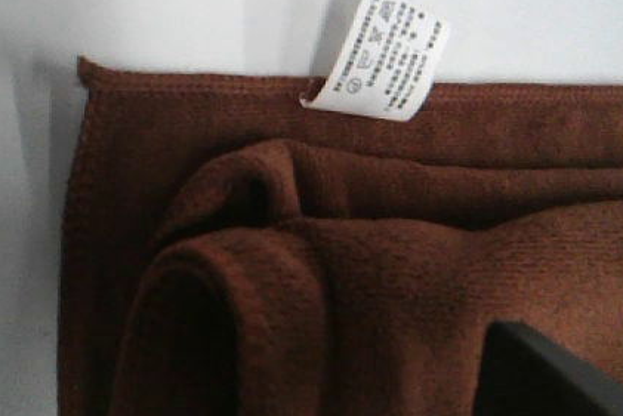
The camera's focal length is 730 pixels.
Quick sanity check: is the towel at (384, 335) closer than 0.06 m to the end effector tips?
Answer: yes
